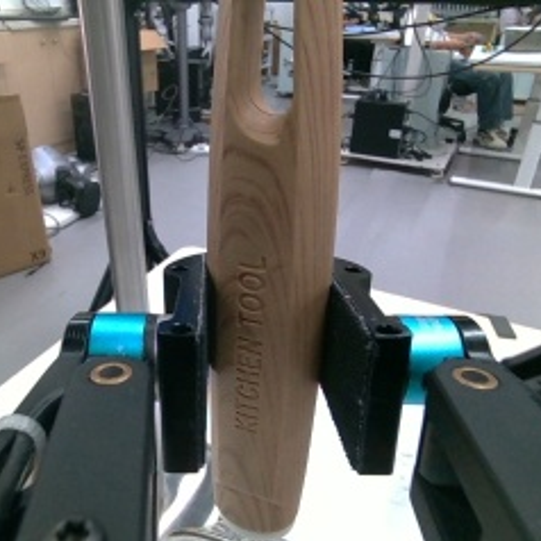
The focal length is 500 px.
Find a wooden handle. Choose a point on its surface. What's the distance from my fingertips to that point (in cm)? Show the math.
Where the fingertips would meet: pixel (255, 305), depth ≈ 11.4 cm
Wooden handle: pixel (276, 151), depth ≈ 8.3 cm
Ahead = object depth - fingertip depth = 8.3 - 11.4 = -3.1 cm
Right of the fingertips ≈ 0.1 cm
Down from the fingertips ≈ -2.8 cm
Straight-line distance = sqrt(ahead^2 + right^2 + down^2) = sqrt((-3.1)^2 + 0.1^2 + (-2.8)^2) = 4.2 cm
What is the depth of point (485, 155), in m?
3.453
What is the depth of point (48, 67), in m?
2.943
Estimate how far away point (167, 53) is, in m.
3.437
